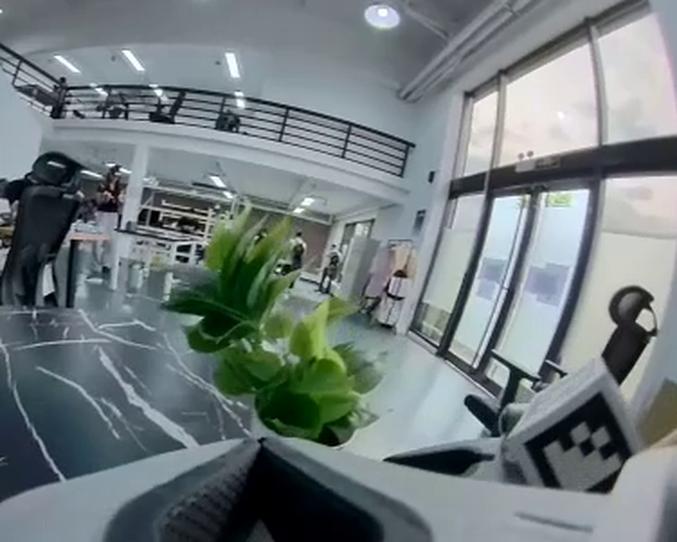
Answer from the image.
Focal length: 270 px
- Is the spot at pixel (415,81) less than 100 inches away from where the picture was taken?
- Nope
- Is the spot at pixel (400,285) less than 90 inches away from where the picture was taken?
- Nope
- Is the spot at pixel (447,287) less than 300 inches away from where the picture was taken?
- Yep
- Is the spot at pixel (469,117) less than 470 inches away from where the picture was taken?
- Yep
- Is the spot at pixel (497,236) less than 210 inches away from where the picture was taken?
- Yep
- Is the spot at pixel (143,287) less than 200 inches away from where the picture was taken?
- Yep
